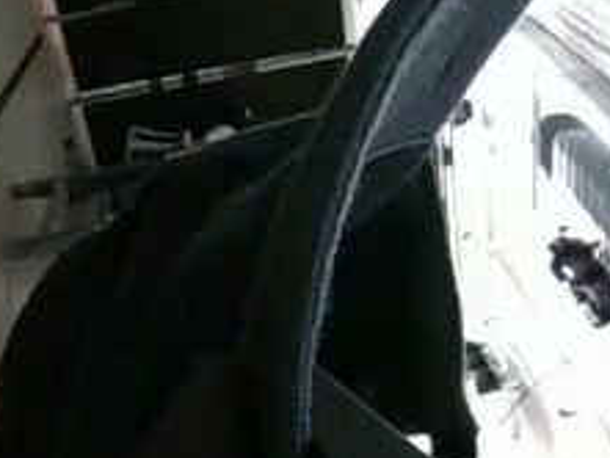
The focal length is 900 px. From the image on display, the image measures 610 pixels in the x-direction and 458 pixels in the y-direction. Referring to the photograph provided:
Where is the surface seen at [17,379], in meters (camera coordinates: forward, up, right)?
(0.132, -0.023, -0.044)

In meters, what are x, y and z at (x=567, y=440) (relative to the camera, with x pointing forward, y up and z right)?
(4.148, -0.945, 1.149)

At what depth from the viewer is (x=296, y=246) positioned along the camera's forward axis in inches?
3.68

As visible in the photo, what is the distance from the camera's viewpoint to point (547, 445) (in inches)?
166.39

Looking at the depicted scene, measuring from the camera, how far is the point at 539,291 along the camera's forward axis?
14.112 feet

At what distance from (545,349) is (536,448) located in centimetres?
49.5

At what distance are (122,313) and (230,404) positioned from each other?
0.139 feet

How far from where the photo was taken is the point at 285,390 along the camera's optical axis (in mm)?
88

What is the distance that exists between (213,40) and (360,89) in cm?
450.9

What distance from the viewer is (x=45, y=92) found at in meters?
4.779

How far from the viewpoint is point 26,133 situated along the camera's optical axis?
4.316m

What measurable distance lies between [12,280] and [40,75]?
1.417m

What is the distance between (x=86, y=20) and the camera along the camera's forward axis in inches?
173.62

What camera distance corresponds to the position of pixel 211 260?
12.4cm

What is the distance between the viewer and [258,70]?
15.092 ft

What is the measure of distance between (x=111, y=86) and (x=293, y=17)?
0.994 metres

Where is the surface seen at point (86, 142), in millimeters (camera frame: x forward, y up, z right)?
(4805, 477, -1204)
